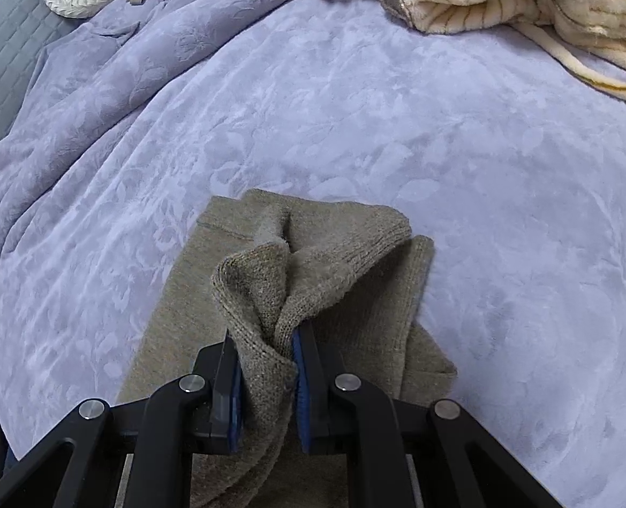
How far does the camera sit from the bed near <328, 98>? 0.279 m
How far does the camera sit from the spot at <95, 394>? 0.269 m
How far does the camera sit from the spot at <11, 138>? 0.522 m
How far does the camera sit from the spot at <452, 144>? 0.209 m
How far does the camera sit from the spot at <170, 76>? 0.407 m
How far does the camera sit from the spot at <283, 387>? 0.090 m
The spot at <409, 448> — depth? 0.071 m
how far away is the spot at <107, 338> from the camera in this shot 0.289 m
